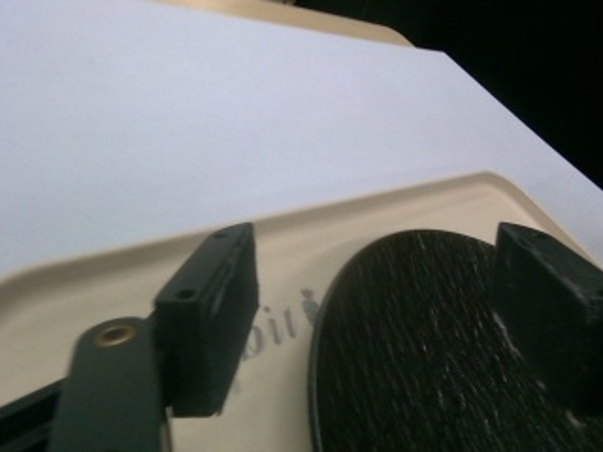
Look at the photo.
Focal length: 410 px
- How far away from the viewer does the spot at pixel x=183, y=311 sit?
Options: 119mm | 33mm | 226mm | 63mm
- 63mm
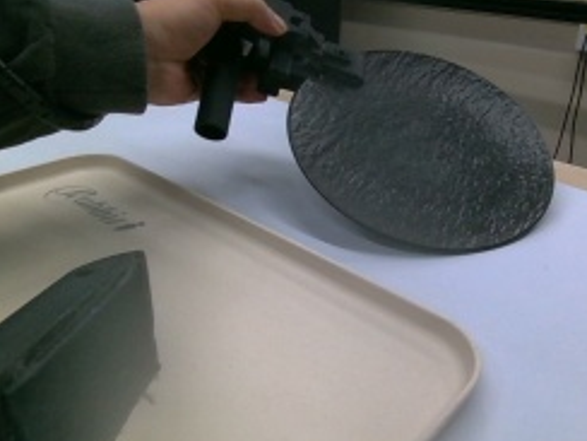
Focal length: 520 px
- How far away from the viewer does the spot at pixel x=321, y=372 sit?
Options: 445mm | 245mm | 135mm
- 245mm
